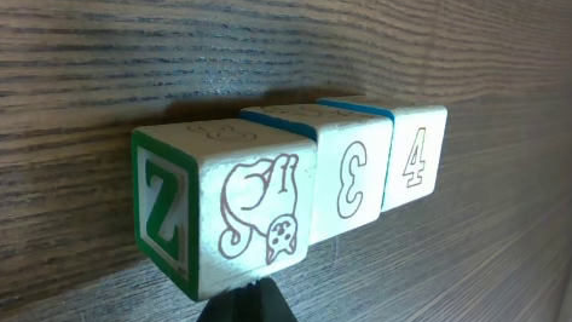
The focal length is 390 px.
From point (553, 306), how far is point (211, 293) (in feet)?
1.992

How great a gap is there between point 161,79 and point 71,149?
0.025 meters

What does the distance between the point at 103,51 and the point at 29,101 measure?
0.70 inches

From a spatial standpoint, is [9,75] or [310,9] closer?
[9,75]

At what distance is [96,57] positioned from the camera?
3.10 inches

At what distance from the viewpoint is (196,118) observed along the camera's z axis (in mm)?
99

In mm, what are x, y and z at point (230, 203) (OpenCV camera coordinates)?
(-10, 8, 72)

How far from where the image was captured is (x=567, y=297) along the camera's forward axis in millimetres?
564

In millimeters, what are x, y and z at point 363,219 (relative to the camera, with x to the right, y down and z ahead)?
(20, 16, 107)

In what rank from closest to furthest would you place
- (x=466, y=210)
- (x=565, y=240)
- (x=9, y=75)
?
(x=9, y=75) → (x=466, y=210) → (x=565, y=240)

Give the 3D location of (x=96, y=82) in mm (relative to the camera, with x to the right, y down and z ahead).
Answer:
(-40, -17, 80)

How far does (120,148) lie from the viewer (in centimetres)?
8.7

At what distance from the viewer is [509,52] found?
0.758 ft

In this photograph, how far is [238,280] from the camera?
0.255 feet

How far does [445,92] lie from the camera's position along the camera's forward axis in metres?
0.189

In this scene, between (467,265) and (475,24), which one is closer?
(475,24)

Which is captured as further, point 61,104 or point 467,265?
point 467,265

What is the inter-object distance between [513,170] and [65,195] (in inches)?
11.38

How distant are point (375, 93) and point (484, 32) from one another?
0.091m

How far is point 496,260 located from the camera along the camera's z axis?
30.9 centimetres

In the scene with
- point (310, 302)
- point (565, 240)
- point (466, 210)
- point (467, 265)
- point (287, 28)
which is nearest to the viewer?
point (287, 28)

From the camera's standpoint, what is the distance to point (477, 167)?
23.8 centimetres

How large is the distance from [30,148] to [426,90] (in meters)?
0.154
